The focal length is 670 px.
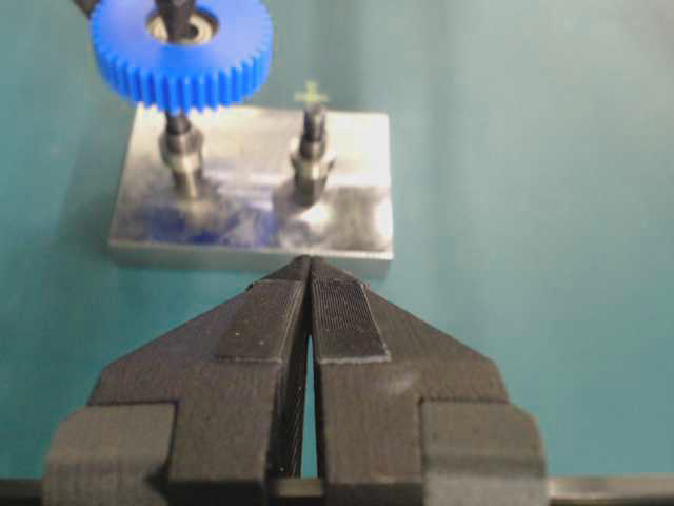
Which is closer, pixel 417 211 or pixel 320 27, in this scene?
pixel 417 211

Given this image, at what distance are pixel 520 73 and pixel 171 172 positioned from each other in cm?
25.0

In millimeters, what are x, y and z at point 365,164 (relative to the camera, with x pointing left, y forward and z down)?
(-24, 385, -48)

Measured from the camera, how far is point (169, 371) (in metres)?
0.109

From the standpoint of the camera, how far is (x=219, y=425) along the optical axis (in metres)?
0.101

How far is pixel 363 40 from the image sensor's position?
46.9cm

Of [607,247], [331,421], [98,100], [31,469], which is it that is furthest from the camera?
[98,100]

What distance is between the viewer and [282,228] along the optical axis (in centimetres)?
36.0

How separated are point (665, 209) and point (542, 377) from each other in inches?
5.66

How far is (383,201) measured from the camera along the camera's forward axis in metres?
0.373

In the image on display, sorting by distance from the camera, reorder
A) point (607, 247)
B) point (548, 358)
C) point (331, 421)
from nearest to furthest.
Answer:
1. point (331, 421)
2. point (548, 358)
3. point (607, 247)

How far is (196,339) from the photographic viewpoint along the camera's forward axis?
11.9 cm

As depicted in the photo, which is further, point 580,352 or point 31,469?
point 580,352

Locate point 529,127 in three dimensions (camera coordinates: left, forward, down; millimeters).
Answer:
(-133, 436, -79)

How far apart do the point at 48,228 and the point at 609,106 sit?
0.364 metres

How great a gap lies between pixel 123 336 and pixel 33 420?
5.8 cm

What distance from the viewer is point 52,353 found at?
34.2 centimetres

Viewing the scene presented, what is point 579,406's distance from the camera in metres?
0.341

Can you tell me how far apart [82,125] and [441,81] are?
23.6 centimetres

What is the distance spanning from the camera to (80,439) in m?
0.095

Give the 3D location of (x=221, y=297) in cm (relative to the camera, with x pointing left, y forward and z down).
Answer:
(5.6, 36.2, 2.6)

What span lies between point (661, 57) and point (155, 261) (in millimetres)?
380

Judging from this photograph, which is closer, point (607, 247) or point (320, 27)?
point (607, 247)
